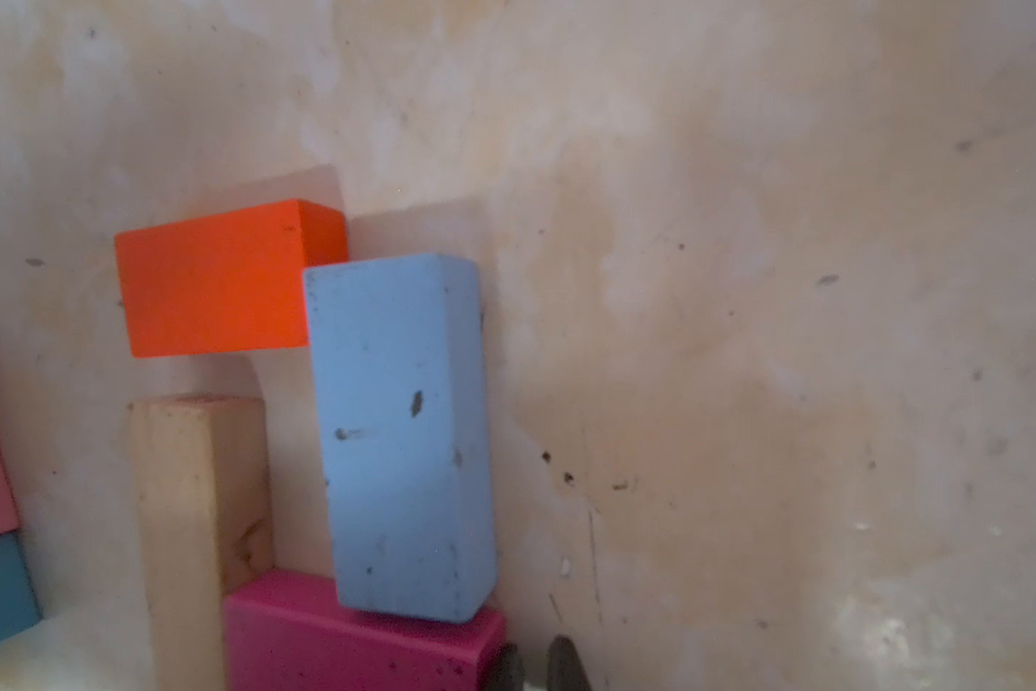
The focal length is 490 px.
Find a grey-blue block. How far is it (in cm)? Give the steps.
Pixel: (394, 312)
Edges: (389, 258), (421, 617)
Span in the image = √((421 − 389)² + (617 − 258)²) = 360 px
Physical span ≈ 6.0 cm
Depth = focal length × physical span / span in the image = 490 × 6.0 / 360 = 8.2 cm
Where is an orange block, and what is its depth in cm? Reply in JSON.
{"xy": [206, 273], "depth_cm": 9.7}
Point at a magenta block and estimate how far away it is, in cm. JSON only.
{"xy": [341, 679], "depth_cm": 9.7}
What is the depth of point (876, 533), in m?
0.078
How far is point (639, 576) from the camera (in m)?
0.091
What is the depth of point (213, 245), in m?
0.096
